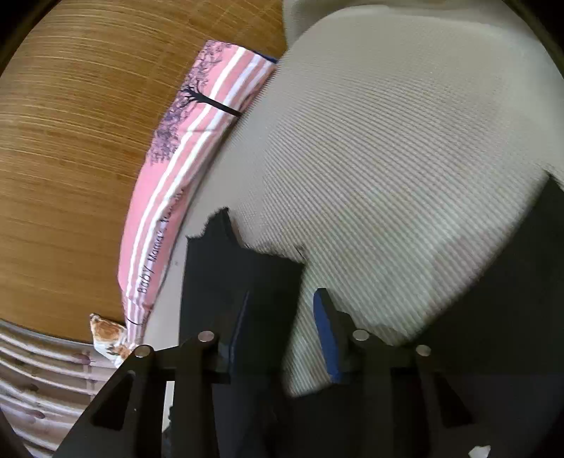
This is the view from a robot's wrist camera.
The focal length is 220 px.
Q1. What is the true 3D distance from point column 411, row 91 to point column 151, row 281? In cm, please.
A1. About 49.9 cm apart.

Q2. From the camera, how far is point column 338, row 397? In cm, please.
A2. The camera is 9.7 cm from point column 338, row 397.

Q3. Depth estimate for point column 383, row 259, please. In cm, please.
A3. 10.0 cm from the camera.

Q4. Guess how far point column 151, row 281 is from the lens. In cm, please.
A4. The camera is 39.5 cm from point column 151, row 281.

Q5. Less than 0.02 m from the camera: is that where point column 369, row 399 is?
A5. no

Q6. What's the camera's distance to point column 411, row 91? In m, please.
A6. The camera is 0.094 m from point column 411, row 91.

